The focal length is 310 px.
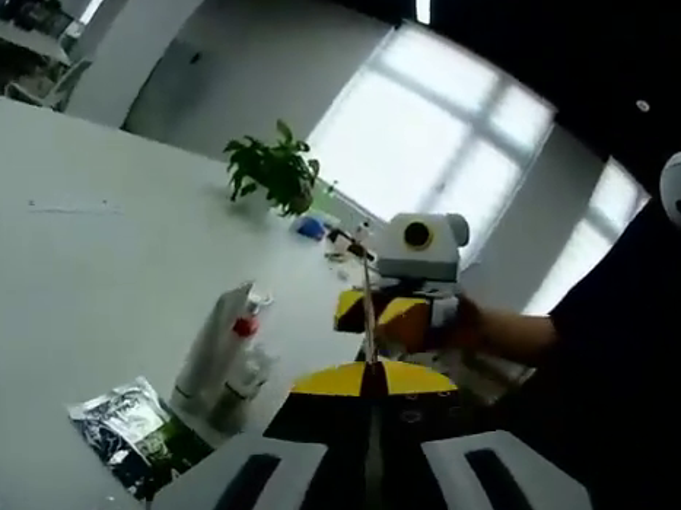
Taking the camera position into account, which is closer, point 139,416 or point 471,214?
point 139,416

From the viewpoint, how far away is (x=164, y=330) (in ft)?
1.29

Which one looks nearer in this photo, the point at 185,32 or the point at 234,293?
the point at 234,293

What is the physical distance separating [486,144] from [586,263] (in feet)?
4.75

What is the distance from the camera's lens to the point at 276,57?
8.242 ft

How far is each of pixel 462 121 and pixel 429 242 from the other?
2.51 m

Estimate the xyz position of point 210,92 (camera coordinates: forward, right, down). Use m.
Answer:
(2.656, -1.371, -1.618)

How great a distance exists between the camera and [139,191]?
2.237 ft

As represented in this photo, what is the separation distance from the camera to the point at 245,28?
2528 mm

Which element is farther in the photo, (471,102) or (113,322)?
(471,102)

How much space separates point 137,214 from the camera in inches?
23.33

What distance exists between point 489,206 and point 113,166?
8.291 feet

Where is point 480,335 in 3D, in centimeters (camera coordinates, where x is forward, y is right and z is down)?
(33.9, 16.7, 10.2)

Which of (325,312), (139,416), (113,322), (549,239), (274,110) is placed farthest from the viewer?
(274,110)

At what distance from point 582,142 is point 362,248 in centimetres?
230.2

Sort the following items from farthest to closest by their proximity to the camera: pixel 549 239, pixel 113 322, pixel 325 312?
pixel 549 239 → pixel 325 312 → pixel 113 322

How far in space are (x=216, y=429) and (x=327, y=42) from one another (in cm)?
304.7

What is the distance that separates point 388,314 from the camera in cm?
17.6

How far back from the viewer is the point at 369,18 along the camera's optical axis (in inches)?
91.39

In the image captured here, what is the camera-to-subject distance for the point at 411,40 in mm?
2308

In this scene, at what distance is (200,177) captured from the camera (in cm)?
113.5

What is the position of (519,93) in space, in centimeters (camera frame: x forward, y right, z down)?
(214.8, 160.1, -141.3)

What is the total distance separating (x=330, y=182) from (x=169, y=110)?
2.05 metres
